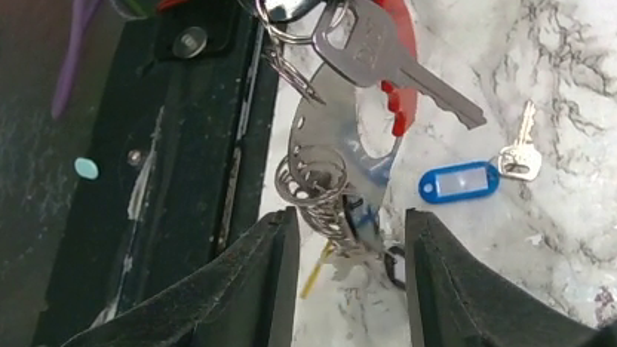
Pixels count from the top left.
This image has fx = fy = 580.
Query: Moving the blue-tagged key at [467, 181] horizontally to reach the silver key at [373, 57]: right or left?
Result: left
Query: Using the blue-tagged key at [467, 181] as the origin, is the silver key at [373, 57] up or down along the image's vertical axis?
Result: up
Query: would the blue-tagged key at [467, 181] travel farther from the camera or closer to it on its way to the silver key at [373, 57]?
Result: closer
